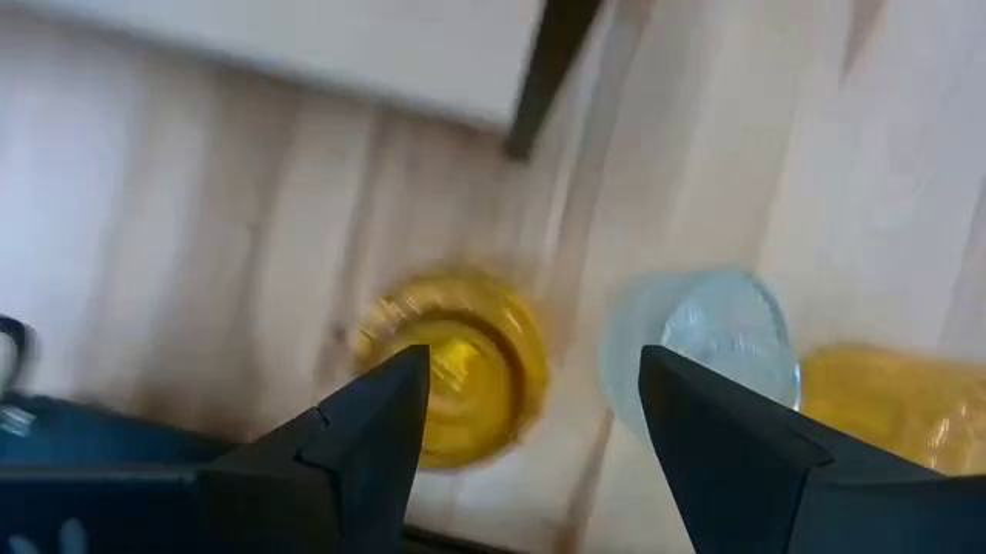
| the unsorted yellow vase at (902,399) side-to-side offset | 13.0 centimetres to the right |
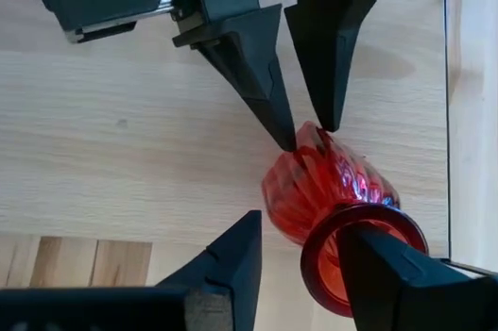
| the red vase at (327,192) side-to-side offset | 1.3 centimetres to the right |
